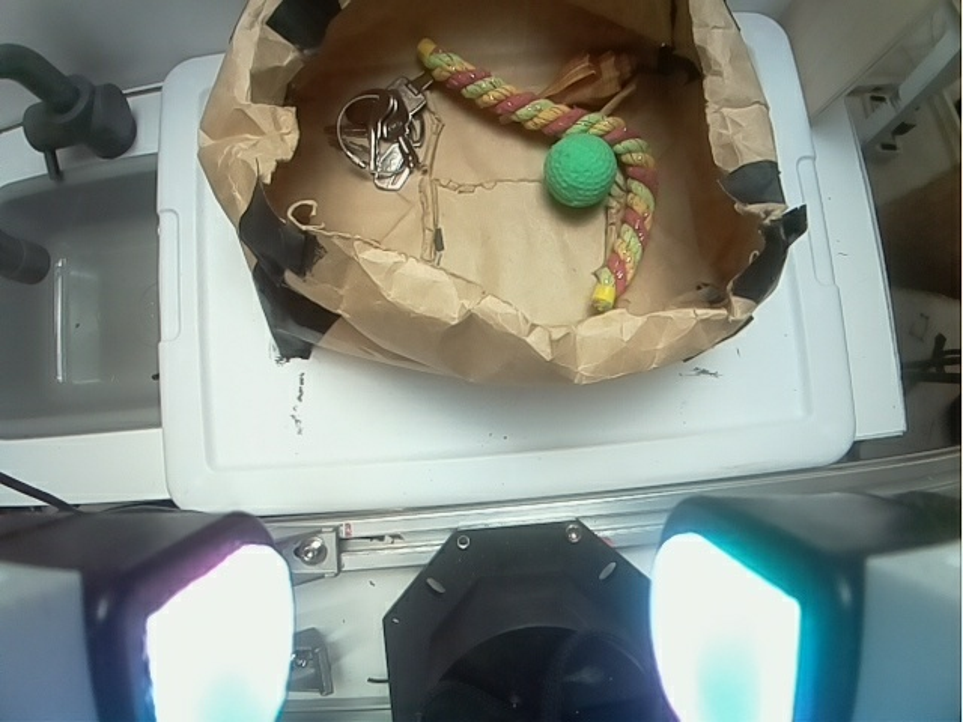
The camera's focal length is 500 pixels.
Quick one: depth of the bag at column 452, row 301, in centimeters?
That's 20.2 cm.
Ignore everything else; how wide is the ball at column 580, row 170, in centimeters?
It measures about 4.4 cm.
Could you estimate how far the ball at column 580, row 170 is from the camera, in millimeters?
289 mm from the camera.
